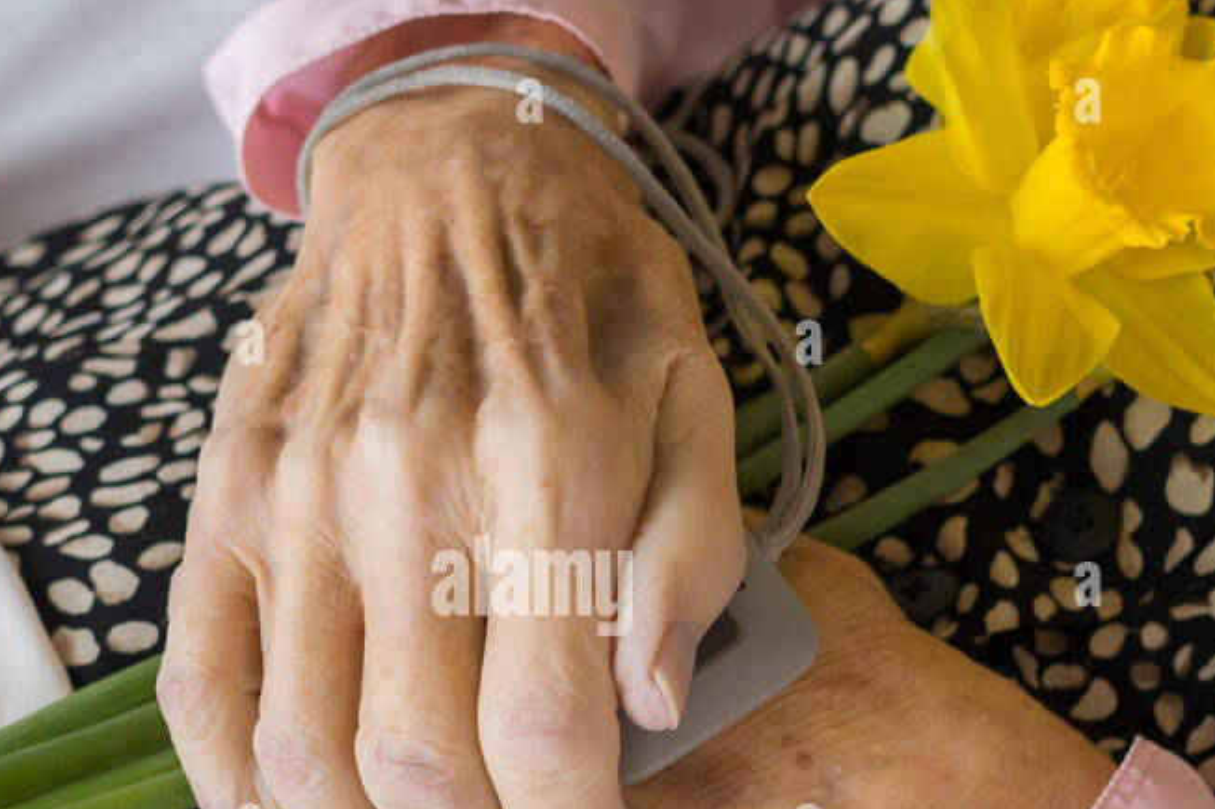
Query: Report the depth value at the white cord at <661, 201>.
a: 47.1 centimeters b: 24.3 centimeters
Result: a
